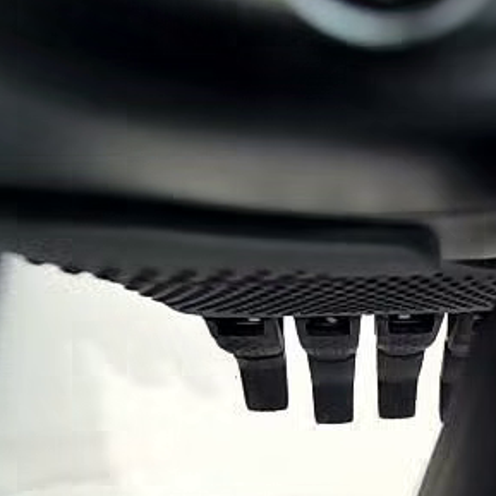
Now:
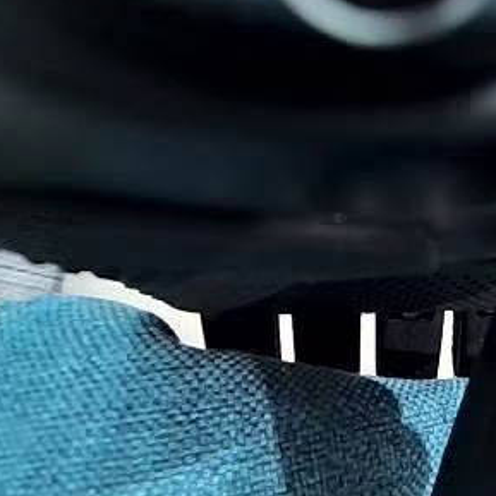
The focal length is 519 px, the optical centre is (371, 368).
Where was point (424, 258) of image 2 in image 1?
on the gripper
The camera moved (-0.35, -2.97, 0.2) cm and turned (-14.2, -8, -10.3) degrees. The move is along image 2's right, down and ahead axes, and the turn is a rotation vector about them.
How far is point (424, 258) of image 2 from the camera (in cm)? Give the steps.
In image 1: it moves with the camera, so can't triangulate
Depth by eye ≈ 6.8 cm
